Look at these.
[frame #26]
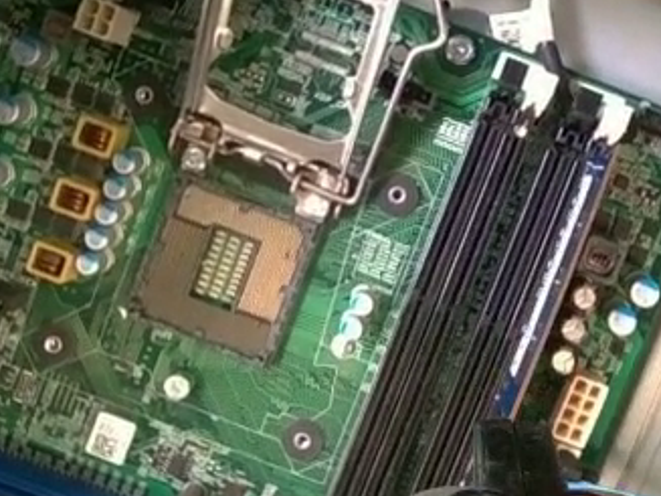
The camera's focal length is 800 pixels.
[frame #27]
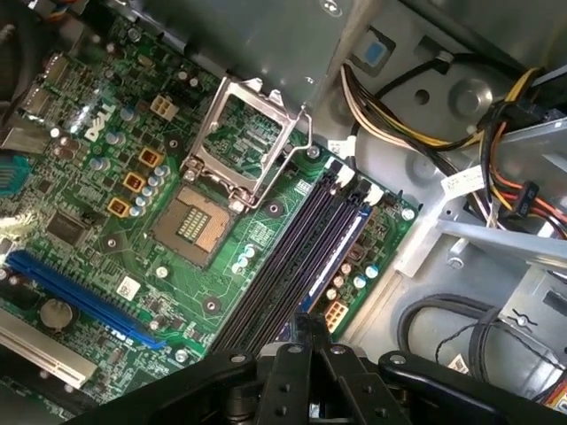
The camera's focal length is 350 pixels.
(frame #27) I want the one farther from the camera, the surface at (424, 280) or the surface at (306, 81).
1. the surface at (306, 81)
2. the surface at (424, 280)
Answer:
2. the surface at (424, 280)
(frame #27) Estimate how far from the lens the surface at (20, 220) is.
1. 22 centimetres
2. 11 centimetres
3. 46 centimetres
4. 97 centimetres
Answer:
1. 22 centimetres
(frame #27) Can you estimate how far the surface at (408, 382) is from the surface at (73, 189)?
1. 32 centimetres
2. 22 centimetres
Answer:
2. 22 centimetres
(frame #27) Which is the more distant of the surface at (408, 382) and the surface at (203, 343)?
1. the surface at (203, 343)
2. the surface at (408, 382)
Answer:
1. the surface at (203, 343)
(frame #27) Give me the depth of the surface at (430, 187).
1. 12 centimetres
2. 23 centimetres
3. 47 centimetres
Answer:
2. 23 centimetres
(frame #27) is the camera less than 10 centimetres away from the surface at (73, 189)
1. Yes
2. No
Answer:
2. No
